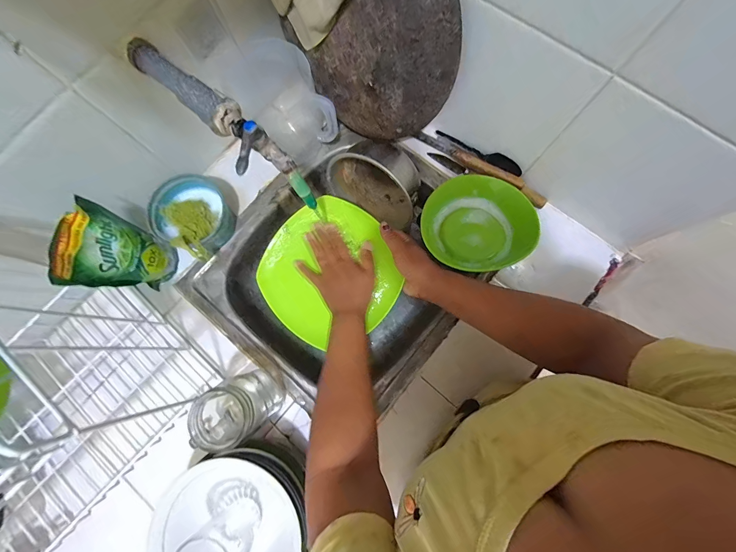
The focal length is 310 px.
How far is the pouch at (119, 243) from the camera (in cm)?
43.0
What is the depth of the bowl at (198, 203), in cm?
49.9
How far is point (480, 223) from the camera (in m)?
0.45
